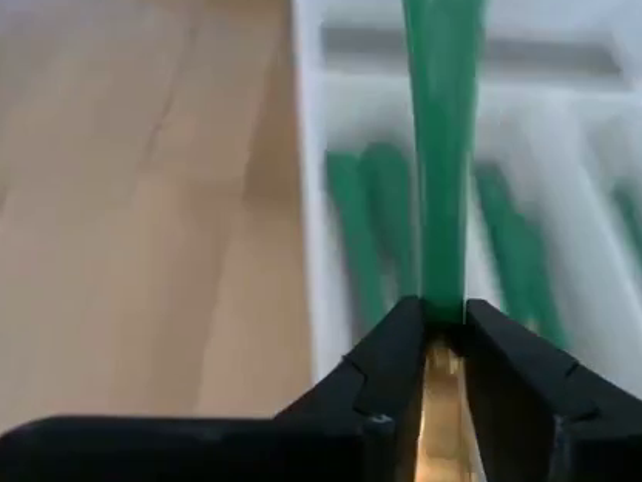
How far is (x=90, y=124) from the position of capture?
0.23 meters

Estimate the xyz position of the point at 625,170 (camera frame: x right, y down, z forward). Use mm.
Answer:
(151, -35, 231)

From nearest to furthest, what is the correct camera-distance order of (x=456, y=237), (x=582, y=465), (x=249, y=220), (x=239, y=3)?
(x=582, y=465)
(x=456, y=237)
(x=249, y=220)
(x=239, y=3)

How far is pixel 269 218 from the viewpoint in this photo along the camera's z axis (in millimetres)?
213

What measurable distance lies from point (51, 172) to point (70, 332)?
7.3cm

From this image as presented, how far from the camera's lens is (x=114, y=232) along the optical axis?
0.20 meters

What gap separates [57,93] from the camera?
24.0 cm

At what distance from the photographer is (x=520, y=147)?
224 mm

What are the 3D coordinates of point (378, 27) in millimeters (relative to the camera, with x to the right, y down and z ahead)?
(34, -125, 287)

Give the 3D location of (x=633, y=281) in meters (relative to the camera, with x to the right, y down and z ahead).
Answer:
(0.113, 0.015, 0.168)

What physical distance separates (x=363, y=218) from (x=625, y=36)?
0.812 feet

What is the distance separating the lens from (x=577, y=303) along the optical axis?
186 millimetres

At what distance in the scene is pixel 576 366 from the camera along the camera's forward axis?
0.224 ft

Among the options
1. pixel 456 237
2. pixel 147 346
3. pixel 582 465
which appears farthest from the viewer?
pixel 147 346

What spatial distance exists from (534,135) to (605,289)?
0.08 m

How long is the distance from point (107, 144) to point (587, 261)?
0.21 m

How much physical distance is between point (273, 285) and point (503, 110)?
0.453 ft

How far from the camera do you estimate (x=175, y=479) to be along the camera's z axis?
0.122ft

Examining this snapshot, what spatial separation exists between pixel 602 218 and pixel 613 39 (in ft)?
0.68

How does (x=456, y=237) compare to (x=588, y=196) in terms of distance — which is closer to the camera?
(x=456, y=237)

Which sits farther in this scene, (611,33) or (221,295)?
(611,33)

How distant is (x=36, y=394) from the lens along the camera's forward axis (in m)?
0.17

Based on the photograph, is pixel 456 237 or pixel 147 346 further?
pixel 147 346
